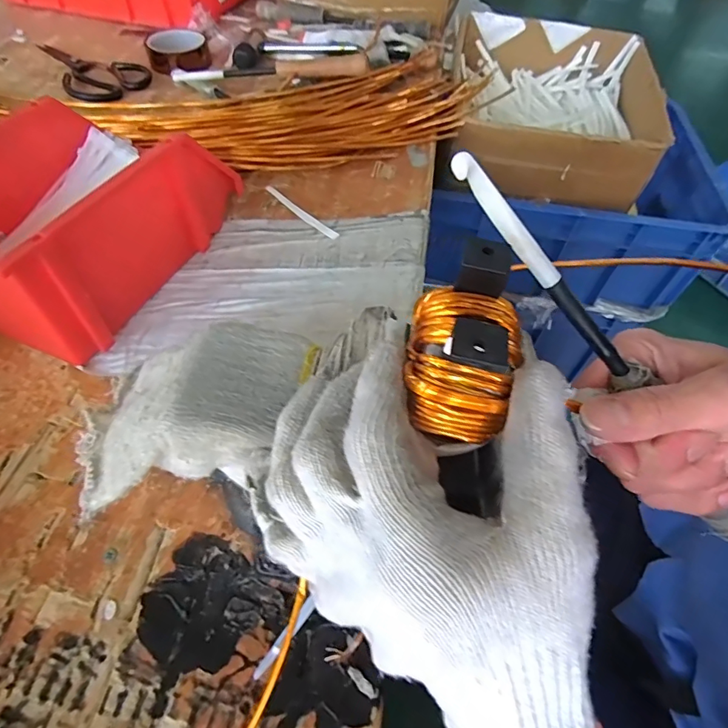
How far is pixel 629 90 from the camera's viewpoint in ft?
3.026

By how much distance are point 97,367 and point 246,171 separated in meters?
0.294

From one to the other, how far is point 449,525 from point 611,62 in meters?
1.096

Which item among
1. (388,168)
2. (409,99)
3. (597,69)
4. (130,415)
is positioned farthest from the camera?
(597,69)

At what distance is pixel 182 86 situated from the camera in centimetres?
69.7

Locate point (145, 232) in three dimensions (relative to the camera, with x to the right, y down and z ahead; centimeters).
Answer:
(-18.9, -11.4, 40.7)

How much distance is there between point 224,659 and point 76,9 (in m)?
1.101

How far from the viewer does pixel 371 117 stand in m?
0.631

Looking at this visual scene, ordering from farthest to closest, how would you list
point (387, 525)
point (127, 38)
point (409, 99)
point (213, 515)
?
point (127, 38) → point (409, 99) → point (213, 515) → point (387, 525)

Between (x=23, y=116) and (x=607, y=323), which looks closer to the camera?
(x=23, y=116)

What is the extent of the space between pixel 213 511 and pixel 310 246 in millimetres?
285

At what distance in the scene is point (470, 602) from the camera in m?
0.157

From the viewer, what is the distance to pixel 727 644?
316mm

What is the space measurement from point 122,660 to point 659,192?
43.67 inches

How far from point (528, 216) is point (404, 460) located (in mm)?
658

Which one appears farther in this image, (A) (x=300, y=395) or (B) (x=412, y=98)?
(B) (x=412, y=98)

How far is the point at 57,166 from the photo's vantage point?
450 mm

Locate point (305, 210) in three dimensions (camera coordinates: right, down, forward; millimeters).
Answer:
(-65, -170, 521)

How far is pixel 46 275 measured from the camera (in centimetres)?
31.7

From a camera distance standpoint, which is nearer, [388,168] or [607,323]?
[388,168]

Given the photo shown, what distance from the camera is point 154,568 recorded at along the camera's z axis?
11.87 inches

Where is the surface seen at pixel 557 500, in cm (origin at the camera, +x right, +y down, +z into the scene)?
(7.0, 4.9, 16.9)

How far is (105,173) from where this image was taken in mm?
466
